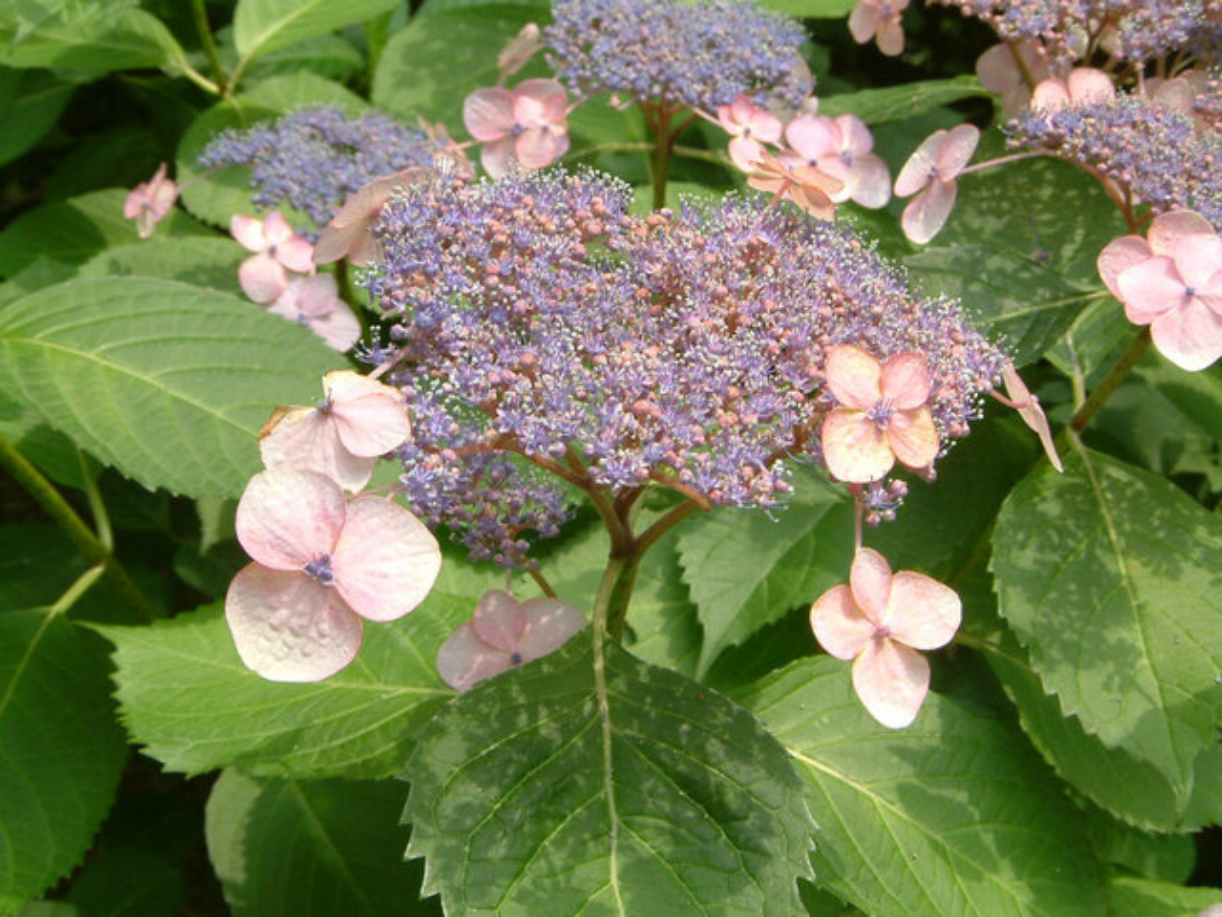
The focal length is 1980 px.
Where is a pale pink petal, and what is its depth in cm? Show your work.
Position in the image: (291, 625)
Edges: (226, 593), (354, 658)
Size in pixels = √((354 − 226)² + (658 − 593)²) = 144 px
Actual size ≈ 2.3 cm
Depth = focal length × actual size ÷ size in pixels = 1980 × 2.3 ÷ 144 = 31.6 cm
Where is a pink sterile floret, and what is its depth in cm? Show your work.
Position in the image: (319, 574)
Edges: (239, 654), (392, 503)
Size in pixels = √((392 − 239)² + (654 − 503)²) = 215 px
Actual size ≈ 3.5 cm
Depth = focal length × actual size ÷ size in pixels = 1980 × 3.5 ÷ 215 = 32.2 cm
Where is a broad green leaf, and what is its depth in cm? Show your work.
Position in the image: (281, 717)
Edges: (121, 702), (449, 690)
Size in pixels = √((449 − 121)² + (702 − 690)²) = 328 px
Actual size ≈ 6.9 cm
Depth = focal length × actual size ÷ size in pixels = 1980 × 6.9 ÷ 328 = 41.7 cm
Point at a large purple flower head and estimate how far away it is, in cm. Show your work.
Position in the image: (629, 344)
Edges: (400, 350), (995, 350)
Size in pixels = 995 − 400 = 595 px
Actual size ≈ 10.7 cm
Depth = focal length × actual size ÷ size in pixels = 1980 × 10.7 ÷ 595 = 35.6 cm
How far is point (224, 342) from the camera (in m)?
0.437
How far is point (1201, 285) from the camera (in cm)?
38.2
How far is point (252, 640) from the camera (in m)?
0.319
